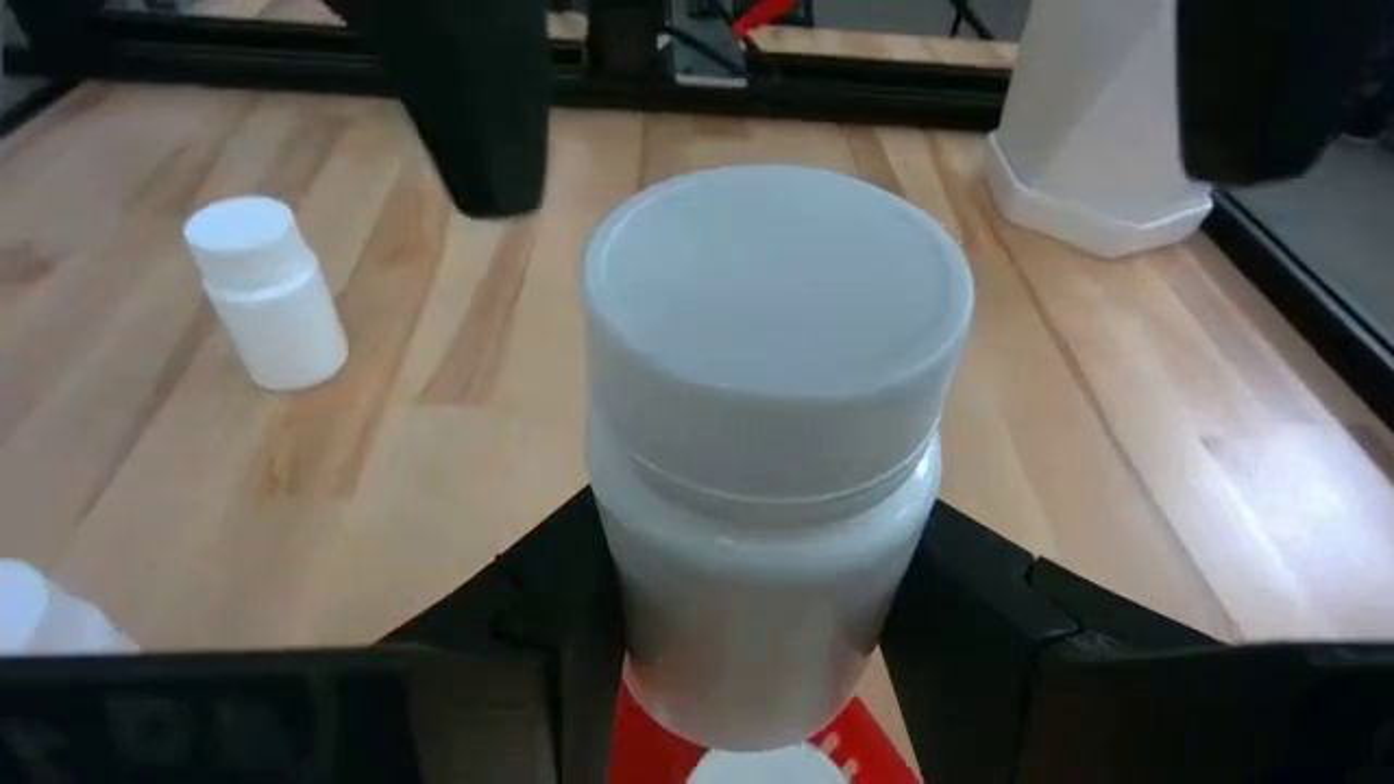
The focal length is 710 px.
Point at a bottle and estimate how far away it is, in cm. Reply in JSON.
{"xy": [776, 284], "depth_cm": 6.0}
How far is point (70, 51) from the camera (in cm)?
45.4
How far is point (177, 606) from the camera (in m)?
0.225
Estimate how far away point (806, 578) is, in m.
0.065
